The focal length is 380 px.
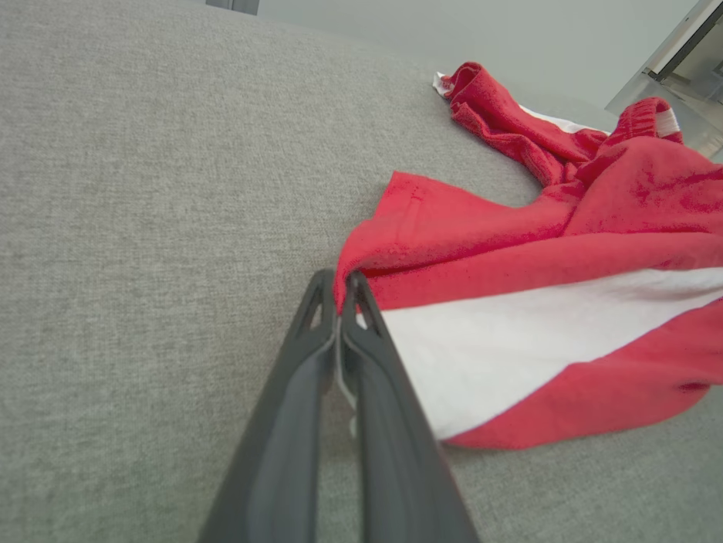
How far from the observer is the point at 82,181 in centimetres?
12.3

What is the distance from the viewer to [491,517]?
0.12 m

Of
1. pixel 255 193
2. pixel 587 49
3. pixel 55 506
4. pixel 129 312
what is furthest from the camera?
pixel 587 49

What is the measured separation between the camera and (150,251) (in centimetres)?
11.9

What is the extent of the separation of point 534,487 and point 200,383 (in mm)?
117

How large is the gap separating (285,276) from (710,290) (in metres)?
0.23

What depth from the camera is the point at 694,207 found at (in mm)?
233

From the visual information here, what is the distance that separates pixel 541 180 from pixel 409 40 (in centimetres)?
53.7

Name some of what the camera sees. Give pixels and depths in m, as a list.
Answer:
- garment (565,304): 0.177 m

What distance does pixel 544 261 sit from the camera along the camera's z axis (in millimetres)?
172

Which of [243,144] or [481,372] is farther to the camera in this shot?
[243,144]

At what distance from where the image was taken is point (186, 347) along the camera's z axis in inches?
4.26

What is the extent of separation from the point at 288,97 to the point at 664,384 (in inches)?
8.91

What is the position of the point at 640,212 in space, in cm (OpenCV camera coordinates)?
(15.5, -3.3, 21.9)

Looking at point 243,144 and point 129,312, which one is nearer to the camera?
point 129,312

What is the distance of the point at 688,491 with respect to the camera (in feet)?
0.54

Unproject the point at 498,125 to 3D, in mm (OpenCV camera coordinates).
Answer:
(93, -100, 262)

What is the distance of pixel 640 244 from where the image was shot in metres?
0.19
